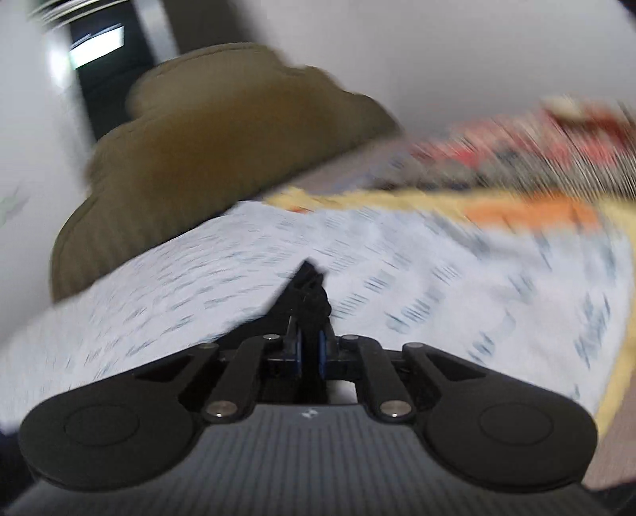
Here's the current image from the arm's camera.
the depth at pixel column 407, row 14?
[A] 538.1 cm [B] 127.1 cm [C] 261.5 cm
[B]
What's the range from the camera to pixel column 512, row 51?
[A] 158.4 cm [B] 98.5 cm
[B]
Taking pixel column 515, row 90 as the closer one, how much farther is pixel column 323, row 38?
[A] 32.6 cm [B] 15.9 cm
[A]
